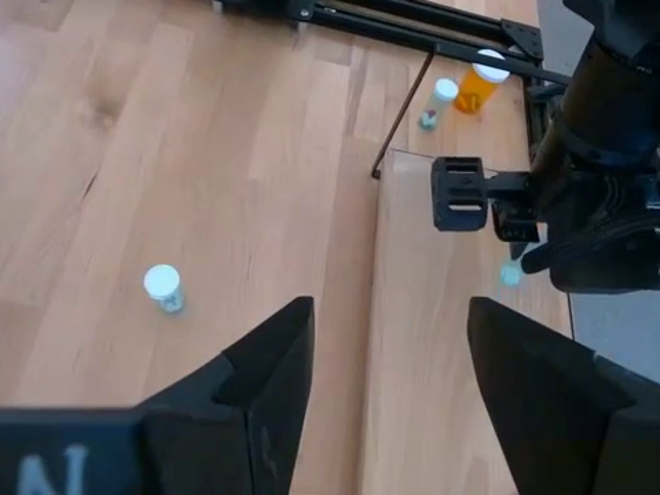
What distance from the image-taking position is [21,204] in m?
0.418

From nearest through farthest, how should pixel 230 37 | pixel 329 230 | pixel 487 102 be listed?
pixel 329 230, pixel 230 37, pixel 487 102

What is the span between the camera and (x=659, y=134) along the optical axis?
0.217 metres

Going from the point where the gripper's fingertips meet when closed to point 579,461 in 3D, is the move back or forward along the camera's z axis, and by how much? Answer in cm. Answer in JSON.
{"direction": "back", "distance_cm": 4.5}

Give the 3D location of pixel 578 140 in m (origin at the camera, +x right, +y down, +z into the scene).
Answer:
(0.137, -0.059, 0.237)

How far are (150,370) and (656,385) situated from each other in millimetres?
386

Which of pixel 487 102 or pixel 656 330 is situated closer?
pixel 487 102

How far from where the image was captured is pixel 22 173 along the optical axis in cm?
42.9

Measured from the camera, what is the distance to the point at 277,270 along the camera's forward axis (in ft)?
1.438

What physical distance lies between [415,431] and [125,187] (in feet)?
1.156

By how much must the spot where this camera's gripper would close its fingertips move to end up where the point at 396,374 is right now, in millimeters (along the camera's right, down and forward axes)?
(42, 90, 263)

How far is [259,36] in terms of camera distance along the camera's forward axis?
55.1 cm

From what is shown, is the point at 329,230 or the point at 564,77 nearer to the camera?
the point at 329,230

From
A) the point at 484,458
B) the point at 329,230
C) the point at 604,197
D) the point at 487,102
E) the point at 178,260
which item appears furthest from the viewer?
the point at 487,102

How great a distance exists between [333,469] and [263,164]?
0.307 m

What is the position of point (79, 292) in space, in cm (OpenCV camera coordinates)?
(-22.1, 3.9, 39.7)

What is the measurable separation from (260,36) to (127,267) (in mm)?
330

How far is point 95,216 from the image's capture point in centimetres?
42.6

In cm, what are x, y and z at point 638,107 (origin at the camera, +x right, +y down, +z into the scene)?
(15.1, -6.8, 20.8)

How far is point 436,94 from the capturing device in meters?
0.495

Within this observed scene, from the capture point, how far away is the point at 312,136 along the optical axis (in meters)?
0.508

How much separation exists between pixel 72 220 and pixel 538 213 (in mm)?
401

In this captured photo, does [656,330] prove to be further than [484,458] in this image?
Yes

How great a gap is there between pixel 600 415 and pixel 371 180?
451 millimetres

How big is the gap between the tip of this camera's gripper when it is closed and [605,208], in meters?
0.193

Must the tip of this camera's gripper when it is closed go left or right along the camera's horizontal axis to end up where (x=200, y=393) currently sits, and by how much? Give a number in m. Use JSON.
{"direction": "left", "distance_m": 0.032}

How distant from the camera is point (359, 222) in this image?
0.475m
